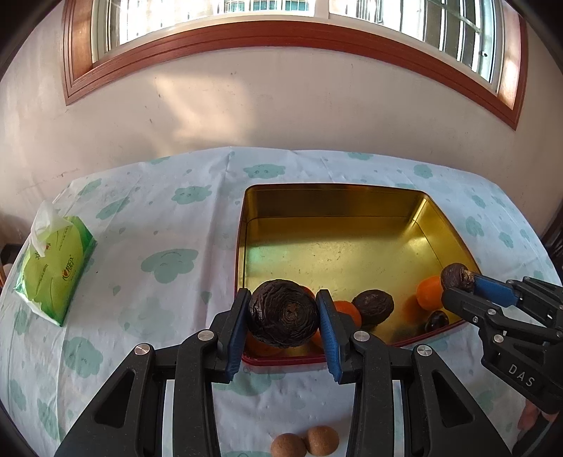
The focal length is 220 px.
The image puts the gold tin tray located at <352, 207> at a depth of 26 cm.
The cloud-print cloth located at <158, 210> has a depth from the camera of 27 cm.
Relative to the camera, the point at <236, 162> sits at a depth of 35 cm.
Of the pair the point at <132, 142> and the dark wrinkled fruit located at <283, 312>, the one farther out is the point at <132, 142>.
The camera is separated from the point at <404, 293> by 19 cm.
